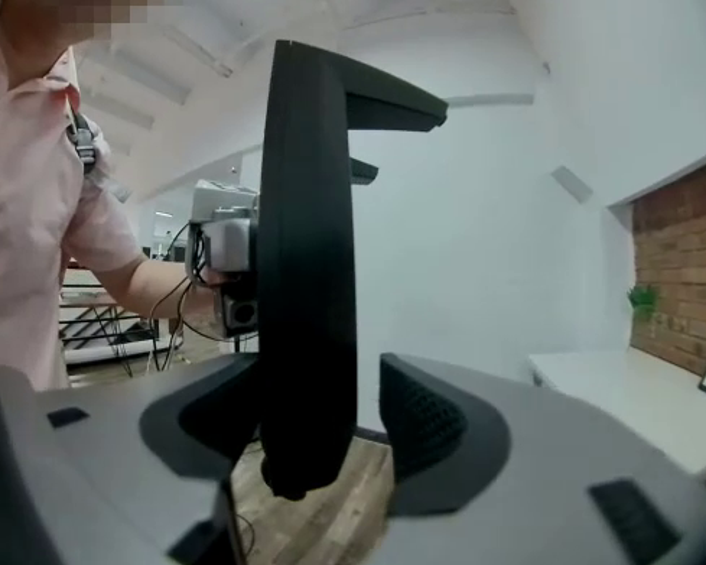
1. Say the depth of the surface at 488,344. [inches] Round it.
40in
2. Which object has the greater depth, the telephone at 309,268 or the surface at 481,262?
The surface at 481,262
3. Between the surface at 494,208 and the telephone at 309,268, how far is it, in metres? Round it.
1.17m
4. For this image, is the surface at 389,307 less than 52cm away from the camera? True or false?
False
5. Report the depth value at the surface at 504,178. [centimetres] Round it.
92cm
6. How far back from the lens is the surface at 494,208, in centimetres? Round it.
96cm
